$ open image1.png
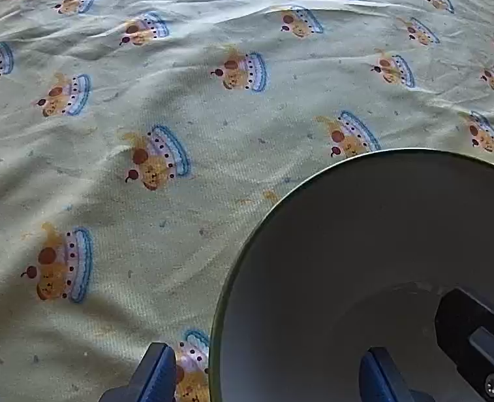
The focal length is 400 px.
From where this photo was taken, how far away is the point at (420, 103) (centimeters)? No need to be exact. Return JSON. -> {"result_cm": 27}
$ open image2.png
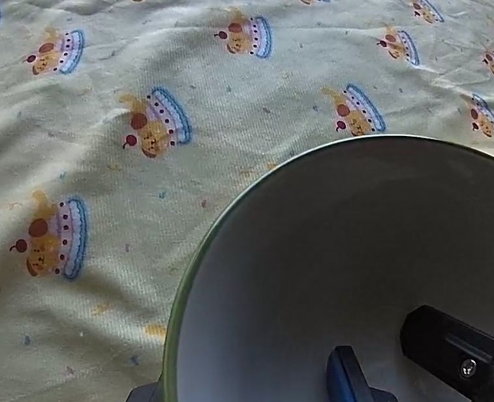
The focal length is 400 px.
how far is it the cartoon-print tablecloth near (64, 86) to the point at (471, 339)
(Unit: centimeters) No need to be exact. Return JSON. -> {"result_cm": 22}
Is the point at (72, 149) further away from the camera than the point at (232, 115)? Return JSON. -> {"result": false}
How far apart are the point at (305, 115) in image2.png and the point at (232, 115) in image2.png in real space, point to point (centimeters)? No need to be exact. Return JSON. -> {"result_cm": 4}
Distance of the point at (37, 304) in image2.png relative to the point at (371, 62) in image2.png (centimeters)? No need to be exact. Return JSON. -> {"result_cm": 25}
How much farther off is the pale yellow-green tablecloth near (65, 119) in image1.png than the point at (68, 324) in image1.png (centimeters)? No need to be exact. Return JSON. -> {"result_cm": 5}
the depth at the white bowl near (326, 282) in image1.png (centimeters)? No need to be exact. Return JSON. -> {"result_cm": 12}
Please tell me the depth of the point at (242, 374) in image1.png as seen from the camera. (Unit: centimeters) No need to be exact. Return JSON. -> {"result_cm": 9}
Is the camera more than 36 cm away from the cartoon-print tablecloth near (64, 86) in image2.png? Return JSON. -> {"result": false}
